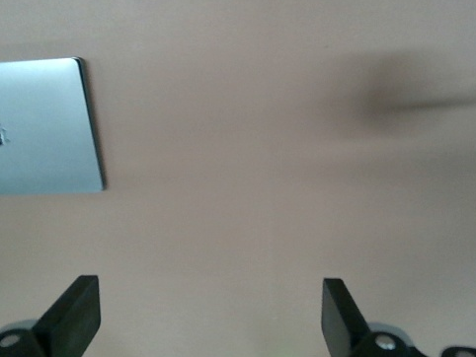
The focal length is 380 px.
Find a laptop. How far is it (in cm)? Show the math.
Pixel: (7, 130)
Edges: (8, 62), (12, 193)
Size in pixels = √((12 - 8)² + (193 - 62)²) = 131 px
Actual size ≈ 21.3 cm
Distance = focal length · actual size / size in pixels = 380 · 21.3 / 131 = 61.8 cm
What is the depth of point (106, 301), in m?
0.683
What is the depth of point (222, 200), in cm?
61.0
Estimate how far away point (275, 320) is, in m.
0.671
